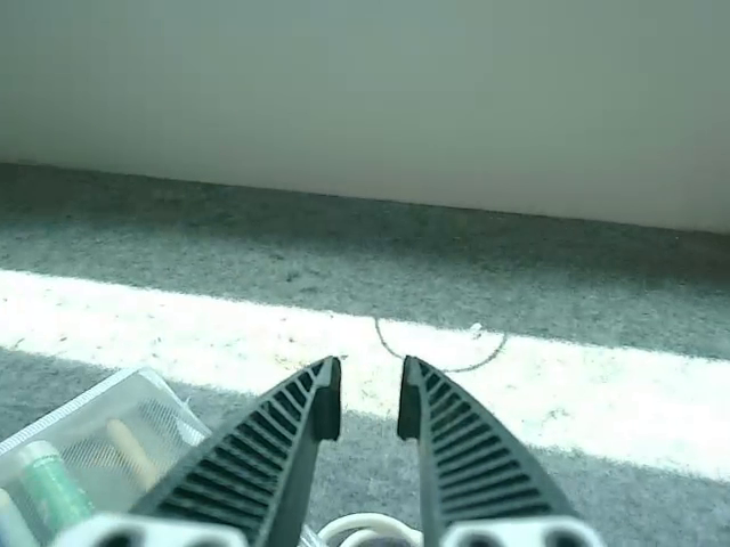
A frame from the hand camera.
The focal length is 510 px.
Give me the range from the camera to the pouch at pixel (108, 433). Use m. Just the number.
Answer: 0.287
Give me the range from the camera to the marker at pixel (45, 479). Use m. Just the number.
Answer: 0.258
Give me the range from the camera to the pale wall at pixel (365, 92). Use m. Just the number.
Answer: 0.450
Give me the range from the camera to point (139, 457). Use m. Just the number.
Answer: 0.276
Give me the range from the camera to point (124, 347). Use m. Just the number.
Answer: 0.343
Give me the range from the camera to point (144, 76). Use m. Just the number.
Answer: 0.475
